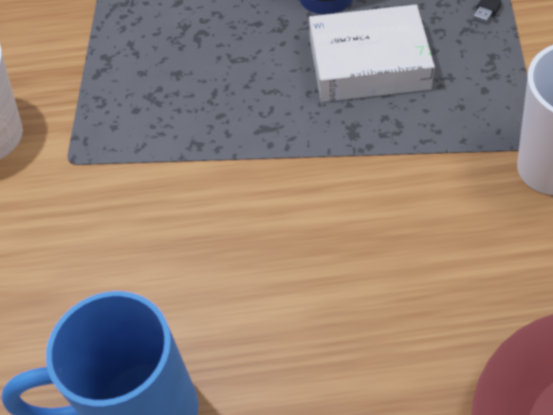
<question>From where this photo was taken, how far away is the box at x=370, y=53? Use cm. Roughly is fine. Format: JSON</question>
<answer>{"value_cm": 62}</answer>
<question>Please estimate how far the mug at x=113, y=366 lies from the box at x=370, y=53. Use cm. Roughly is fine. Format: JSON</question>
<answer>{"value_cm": 31}</answer>
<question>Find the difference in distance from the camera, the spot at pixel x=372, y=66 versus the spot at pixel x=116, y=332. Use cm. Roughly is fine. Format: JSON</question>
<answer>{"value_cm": 14}</answer>
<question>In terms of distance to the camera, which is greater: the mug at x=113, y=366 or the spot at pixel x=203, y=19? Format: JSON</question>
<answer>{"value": "spot at pixel x=203, y=19"}</answer>
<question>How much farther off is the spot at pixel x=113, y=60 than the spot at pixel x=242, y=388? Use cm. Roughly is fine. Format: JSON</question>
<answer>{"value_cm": 17}</answer>
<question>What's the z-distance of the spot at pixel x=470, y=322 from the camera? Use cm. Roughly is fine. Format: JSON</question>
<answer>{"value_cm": 52}</answer>
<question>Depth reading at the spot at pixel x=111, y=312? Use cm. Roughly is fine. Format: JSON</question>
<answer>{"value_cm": 45}</answer>
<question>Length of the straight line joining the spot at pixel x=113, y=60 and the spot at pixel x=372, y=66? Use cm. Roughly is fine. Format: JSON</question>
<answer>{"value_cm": 22}</answer>
